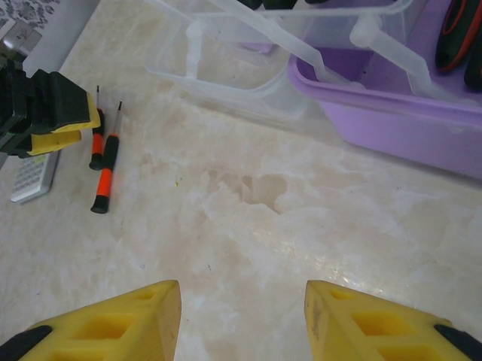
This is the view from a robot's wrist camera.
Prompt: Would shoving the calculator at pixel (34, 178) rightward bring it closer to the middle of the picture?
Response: yes

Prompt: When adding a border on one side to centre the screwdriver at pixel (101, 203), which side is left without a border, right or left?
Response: right

